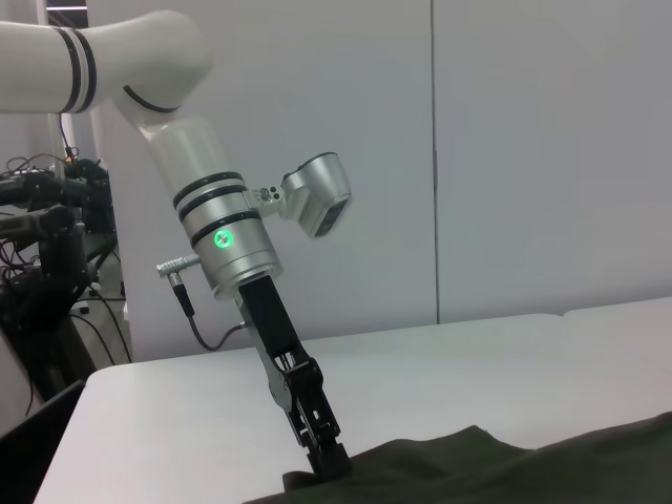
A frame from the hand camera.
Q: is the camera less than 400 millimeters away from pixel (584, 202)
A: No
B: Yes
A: A: No
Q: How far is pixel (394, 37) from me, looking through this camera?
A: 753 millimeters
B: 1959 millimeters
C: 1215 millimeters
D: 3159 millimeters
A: A: 753 millimeters
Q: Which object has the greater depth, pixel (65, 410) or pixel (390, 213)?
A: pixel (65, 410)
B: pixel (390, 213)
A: B: pixel (390, 213)
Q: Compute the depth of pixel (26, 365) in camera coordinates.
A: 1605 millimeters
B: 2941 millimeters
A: A: 1605 millimeters
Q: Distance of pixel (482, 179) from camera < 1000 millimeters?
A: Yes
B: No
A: A: Yes
